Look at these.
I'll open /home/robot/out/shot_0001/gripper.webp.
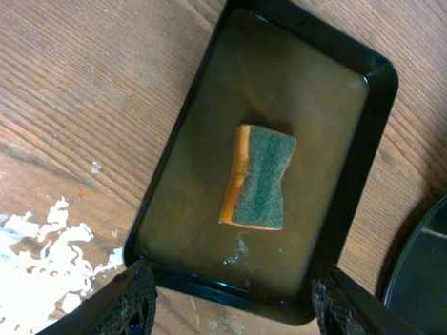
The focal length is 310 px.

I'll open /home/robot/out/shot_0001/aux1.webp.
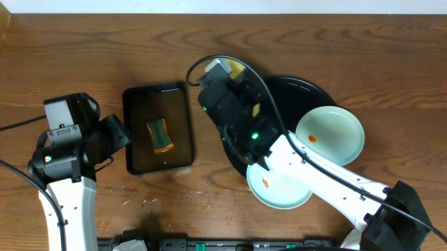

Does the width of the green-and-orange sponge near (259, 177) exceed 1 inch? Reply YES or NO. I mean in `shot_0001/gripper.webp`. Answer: YES
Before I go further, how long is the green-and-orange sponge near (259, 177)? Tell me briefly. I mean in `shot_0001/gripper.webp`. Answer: close to 3.6 inches
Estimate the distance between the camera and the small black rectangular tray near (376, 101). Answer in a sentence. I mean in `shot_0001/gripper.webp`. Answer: It's about 12.7 inches away.
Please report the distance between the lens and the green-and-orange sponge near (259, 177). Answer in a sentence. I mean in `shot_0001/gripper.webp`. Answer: It's about 10.9 inches away.
